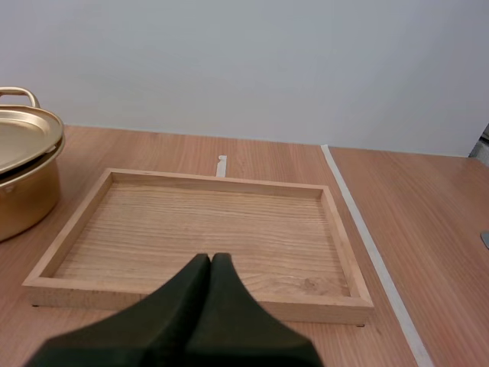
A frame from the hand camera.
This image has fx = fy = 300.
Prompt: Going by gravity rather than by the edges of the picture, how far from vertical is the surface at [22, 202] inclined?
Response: 14 deg

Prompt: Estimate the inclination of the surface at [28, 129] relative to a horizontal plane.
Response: 4 deg

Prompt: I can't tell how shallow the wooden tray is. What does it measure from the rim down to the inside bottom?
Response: 1.6 cm

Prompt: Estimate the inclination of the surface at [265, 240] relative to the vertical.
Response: 89 deg

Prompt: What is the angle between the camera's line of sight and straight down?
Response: 55 deg

